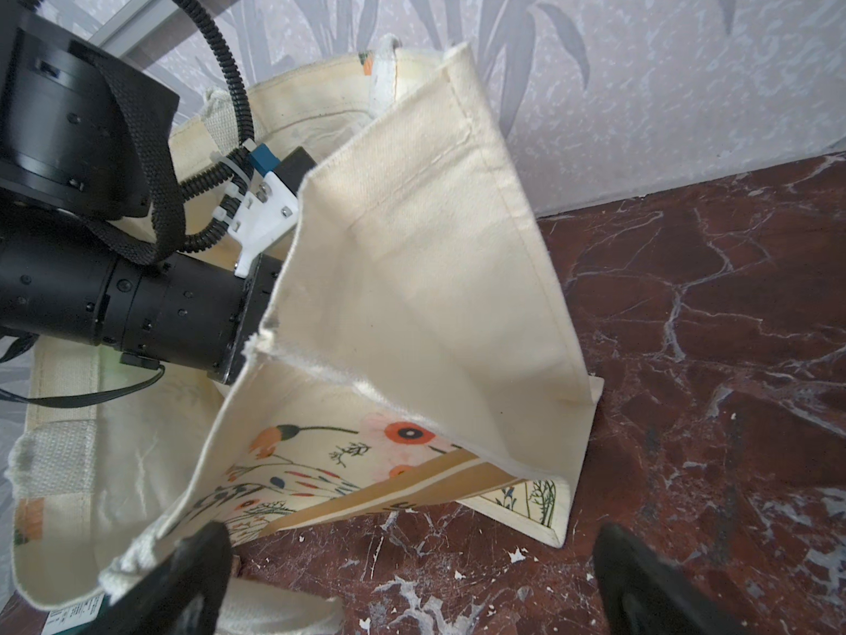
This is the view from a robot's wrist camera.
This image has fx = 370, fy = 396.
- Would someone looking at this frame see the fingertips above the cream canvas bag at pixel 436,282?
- no
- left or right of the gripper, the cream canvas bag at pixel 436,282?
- right
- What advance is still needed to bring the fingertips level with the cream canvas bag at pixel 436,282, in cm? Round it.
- about 11 cm
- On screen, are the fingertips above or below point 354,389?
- below
